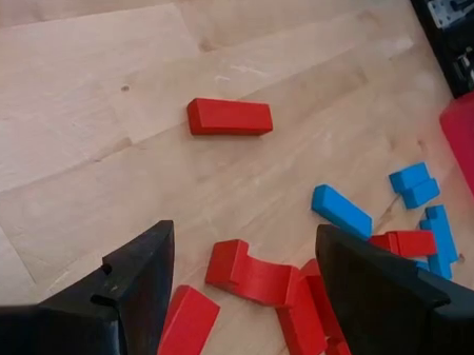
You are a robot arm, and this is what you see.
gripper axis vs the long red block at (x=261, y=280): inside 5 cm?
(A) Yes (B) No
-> B
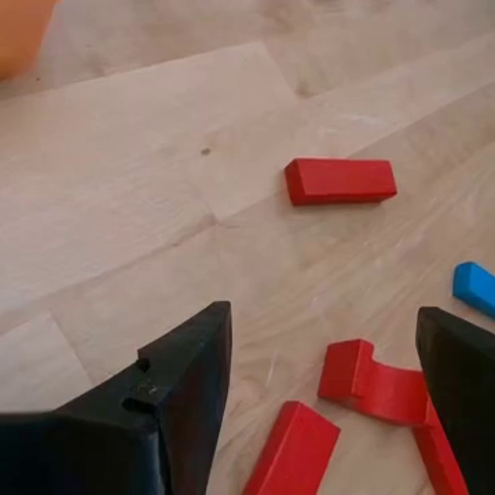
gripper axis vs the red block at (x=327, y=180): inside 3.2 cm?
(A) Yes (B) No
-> A
